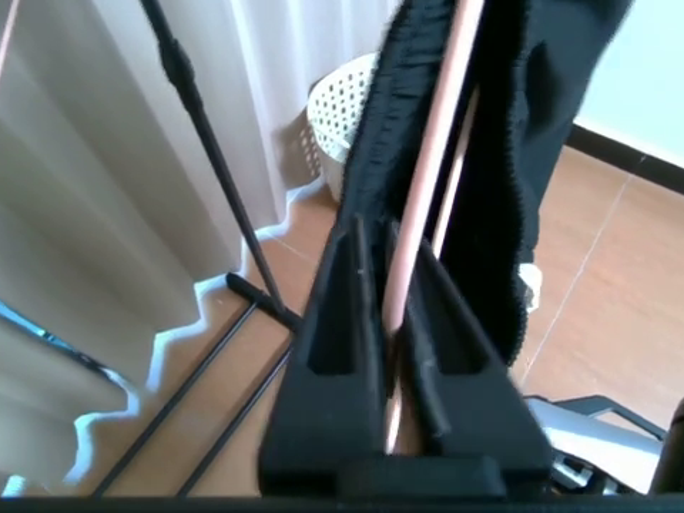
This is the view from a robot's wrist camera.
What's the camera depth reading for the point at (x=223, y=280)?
I'd estimate 132.1 cm.
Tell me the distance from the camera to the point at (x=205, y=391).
118.6 cm from the camera.
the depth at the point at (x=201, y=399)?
Close to 117.6 cm.
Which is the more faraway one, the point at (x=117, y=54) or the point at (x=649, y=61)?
Looks like the point at (x=649, y=61).
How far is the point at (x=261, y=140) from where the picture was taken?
The depth is 109.8 cm.
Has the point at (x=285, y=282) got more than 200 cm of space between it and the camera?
No
